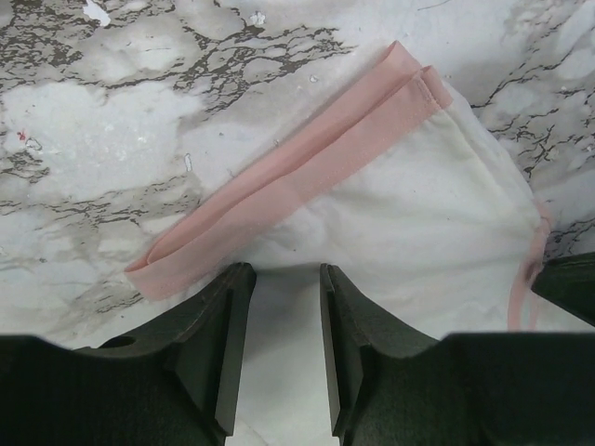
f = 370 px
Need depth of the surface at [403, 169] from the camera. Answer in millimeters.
About 156mm from the camera.
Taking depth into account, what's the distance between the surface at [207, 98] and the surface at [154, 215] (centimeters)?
They're about 4.9cm apart.
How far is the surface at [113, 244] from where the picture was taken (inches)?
I'd estimate 5.5in.
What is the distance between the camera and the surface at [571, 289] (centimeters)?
Around 15.5cm.
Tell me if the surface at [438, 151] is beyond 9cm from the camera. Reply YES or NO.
YES
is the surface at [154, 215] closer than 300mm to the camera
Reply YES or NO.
YES
